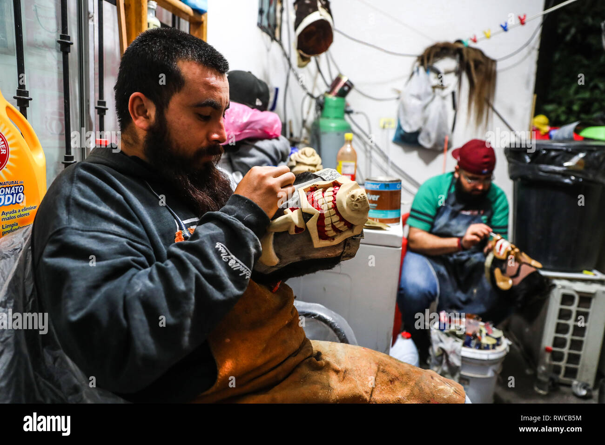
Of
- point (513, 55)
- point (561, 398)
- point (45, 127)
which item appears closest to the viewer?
point (45, 127)

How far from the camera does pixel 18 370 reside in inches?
30.5

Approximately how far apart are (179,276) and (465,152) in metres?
1.92

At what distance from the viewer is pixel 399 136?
10.4 ft

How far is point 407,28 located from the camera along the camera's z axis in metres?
3.12

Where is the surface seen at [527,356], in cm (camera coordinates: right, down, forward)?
(130, 78, 233)

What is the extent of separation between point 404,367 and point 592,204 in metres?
1.69

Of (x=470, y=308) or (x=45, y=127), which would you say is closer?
(x=45, y=127)

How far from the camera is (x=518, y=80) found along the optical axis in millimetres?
3117

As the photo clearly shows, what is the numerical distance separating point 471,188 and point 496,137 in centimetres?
127

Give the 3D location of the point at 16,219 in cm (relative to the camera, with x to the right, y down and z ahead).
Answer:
(-65, -1, 92)

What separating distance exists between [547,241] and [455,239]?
1.64ft

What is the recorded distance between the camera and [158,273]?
0.68m

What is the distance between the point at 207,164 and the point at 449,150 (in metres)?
2.67

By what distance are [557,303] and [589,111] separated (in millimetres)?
1971

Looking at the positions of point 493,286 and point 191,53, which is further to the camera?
point 493,286

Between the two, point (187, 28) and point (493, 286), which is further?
point (493, 286)

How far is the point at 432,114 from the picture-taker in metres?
3.04

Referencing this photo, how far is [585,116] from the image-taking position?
3.15 meters

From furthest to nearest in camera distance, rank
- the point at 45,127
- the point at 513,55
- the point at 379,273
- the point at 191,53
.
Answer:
the point at 513,55, the point at 379,273, the point at 45,127, the point at 191,53

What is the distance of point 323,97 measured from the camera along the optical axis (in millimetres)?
2928

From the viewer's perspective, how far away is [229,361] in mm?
784

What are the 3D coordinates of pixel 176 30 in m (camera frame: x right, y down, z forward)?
(-0.29, -0.44, 0.92)
